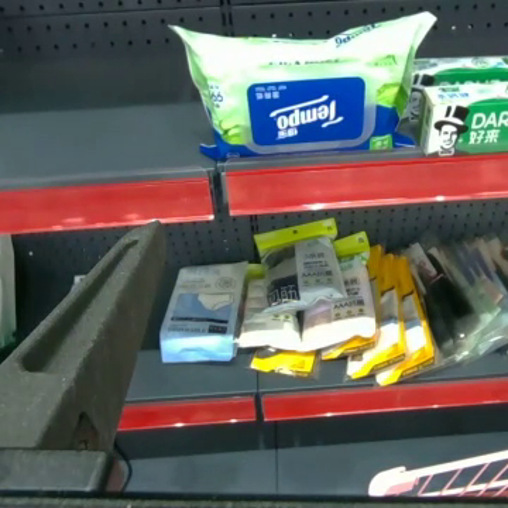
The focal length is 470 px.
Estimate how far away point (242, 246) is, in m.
0.878
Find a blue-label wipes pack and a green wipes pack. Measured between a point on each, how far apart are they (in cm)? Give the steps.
Blue-label wipes pack: at (206, 301), depth ~ 79.5 cm
Green wipes pack: at (299, 96), depth ~ 36.5 cm
Difference across the image ~ 25.8 cm
Depth difference = 79.5 - 36.5 = 43.0 cm
Distance = sqrt(difference across the image**2 + depth difference**2) = sqrt(25.8**2 + 43.0**2) = 50.1 cm
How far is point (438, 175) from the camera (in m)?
0.413
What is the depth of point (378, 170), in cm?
40.7
